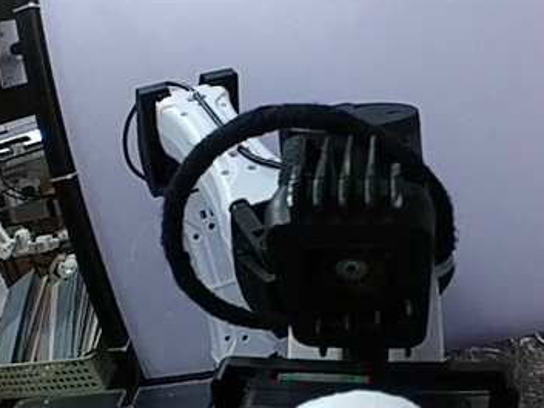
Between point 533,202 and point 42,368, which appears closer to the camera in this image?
point 533,202

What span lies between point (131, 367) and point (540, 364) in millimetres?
628

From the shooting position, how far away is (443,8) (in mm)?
656

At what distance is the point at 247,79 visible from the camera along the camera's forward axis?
0.703 meters

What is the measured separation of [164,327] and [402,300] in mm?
747

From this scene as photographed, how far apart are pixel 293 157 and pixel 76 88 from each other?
0.687m

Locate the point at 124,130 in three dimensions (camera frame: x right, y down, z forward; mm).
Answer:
(-207, -103, 715)

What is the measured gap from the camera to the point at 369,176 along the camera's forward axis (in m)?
0.107

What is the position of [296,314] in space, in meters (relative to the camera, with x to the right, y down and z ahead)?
(0.006, 0.028, 0.130)

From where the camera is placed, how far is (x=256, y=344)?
1.741ft

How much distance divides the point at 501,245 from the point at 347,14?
0.404 metres

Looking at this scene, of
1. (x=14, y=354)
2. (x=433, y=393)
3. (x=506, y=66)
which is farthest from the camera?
(x=14, y=354)

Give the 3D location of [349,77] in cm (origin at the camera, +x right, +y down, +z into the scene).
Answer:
(10.1, -17.0, 69.2)

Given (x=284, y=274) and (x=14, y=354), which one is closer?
(x=284, y=274)

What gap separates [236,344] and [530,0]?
595mm

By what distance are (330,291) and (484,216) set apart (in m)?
0.673

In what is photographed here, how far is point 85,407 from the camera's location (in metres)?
0.795

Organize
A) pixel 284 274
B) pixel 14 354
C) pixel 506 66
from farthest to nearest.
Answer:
pixel 14 354
pixel 506 66
pixel 284 274

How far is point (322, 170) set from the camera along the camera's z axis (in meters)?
0.111

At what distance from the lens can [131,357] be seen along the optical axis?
0.821 meters

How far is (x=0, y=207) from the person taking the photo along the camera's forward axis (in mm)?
1194

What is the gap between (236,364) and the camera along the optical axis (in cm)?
17.3
